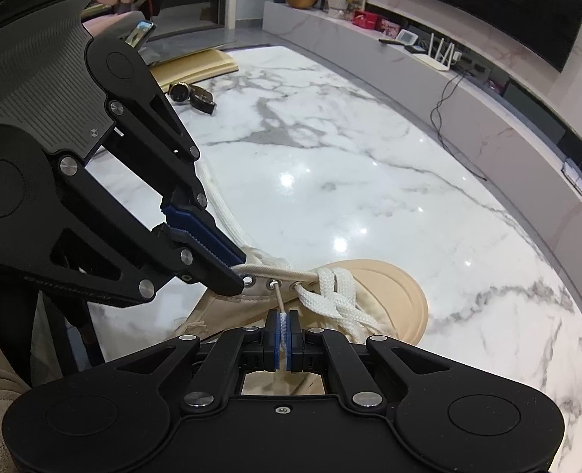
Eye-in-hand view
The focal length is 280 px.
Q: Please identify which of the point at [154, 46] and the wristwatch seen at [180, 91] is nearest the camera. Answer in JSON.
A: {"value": "wristwatch seen at [180, 91]"}
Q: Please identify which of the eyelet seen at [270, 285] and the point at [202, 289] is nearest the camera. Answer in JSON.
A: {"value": "eyelet seen at [270, 285]"}
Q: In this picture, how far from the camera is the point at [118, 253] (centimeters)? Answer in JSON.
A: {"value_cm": 8.6}
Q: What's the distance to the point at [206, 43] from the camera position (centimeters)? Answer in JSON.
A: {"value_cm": 183.0}
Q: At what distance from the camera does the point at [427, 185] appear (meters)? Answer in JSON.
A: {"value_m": 0.390}
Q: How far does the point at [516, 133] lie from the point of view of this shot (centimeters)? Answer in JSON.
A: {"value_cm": 94.7}
